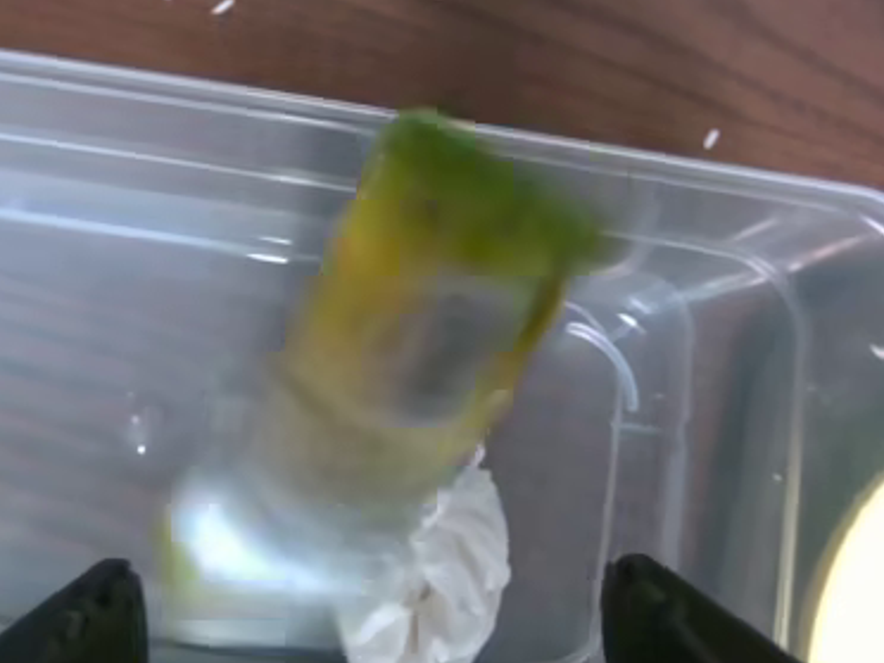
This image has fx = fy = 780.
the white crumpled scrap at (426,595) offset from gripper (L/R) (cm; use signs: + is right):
1.5
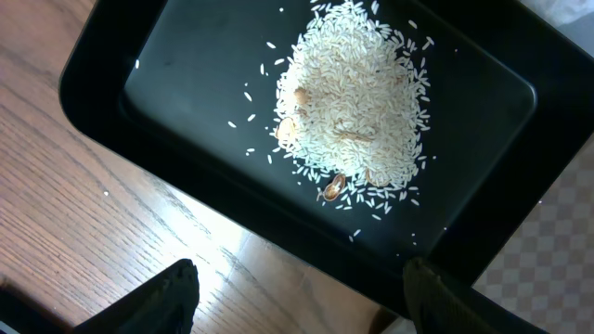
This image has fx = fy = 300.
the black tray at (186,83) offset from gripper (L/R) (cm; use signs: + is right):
-7.5
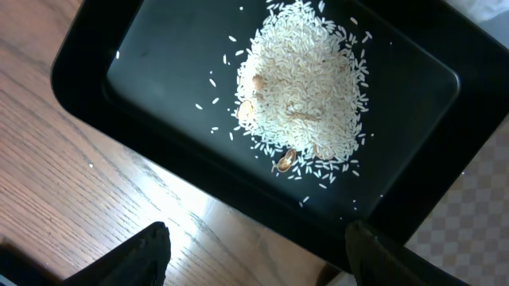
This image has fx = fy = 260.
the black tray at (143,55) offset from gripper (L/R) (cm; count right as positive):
-8.7
